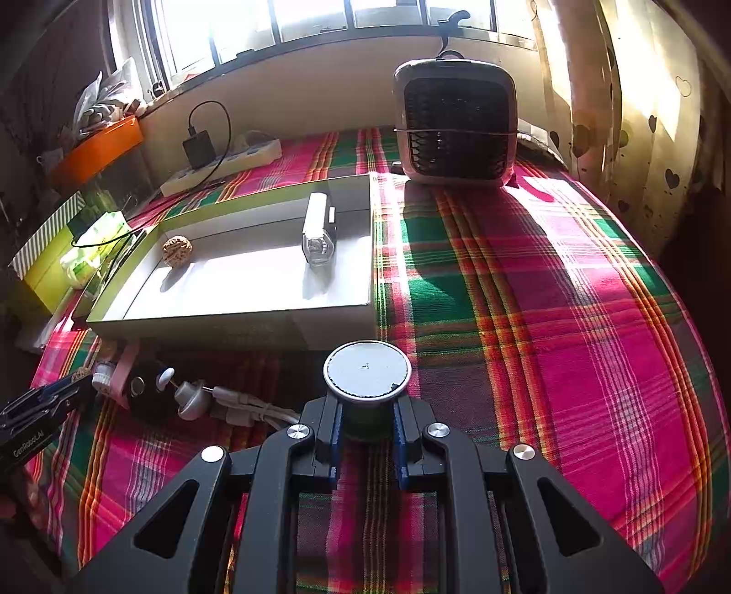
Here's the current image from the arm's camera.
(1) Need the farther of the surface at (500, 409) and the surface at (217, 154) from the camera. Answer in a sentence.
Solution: The surface at (217, 154) sits farther back.
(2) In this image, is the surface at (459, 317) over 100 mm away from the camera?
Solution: yep
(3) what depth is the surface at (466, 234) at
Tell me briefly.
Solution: Roughly 204 mm.
